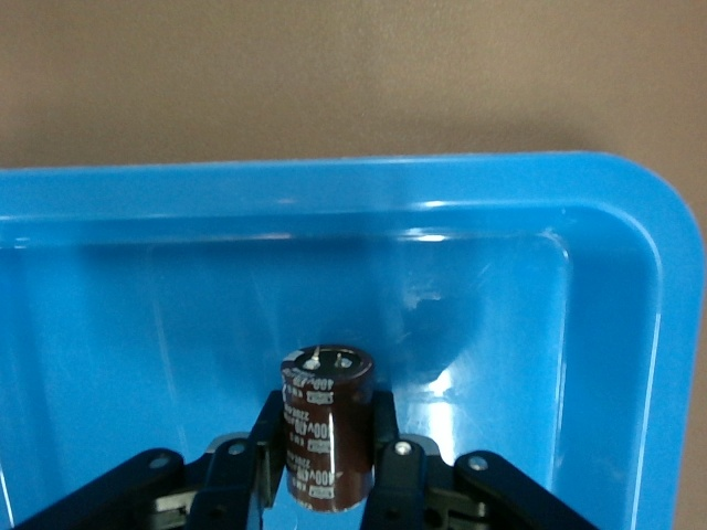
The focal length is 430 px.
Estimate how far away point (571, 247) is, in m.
0.142
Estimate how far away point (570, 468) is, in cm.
15.5
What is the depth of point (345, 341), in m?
0.153
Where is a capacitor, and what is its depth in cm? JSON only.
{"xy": [327, 380], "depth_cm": 12.1}
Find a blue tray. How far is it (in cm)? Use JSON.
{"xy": [519, 292], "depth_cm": 14.9}
